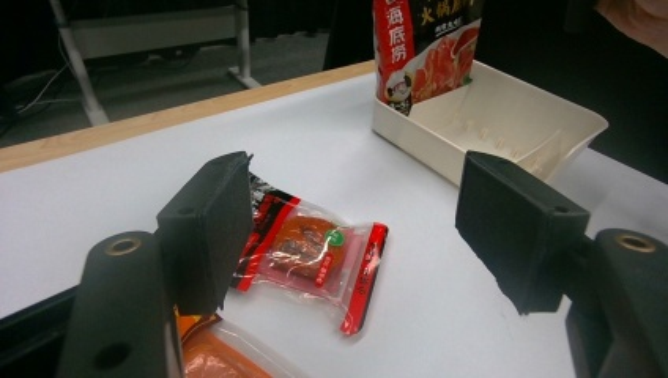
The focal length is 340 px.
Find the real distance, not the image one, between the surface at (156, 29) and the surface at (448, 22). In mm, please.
1570
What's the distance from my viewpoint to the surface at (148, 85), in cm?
177.8
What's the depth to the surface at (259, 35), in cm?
236.5
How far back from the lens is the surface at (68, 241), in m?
0.278
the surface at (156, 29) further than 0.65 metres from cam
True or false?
True.
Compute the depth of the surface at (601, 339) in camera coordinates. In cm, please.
6.3
